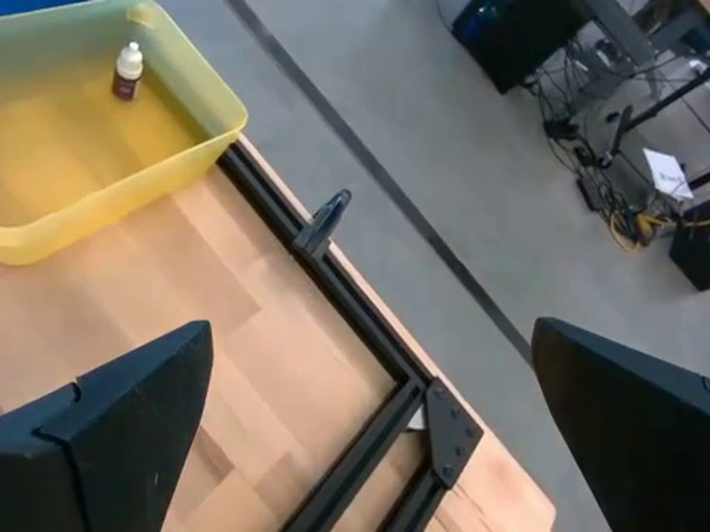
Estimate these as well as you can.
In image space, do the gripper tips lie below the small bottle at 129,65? Yes.
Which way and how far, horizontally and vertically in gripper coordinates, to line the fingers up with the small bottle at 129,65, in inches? You'd move 6.4 in left and 2.7 in up.
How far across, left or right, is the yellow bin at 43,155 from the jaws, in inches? From here, 8.3 in left.
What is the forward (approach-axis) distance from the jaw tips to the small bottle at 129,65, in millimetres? The small bottle at 129,65 is 281 mm ahead.
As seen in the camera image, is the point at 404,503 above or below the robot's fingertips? In the camera image, the point at 404,503 is below the robot's fingertips.
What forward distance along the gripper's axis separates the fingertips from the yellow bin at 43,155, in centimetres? Looks like 23.4 cm.
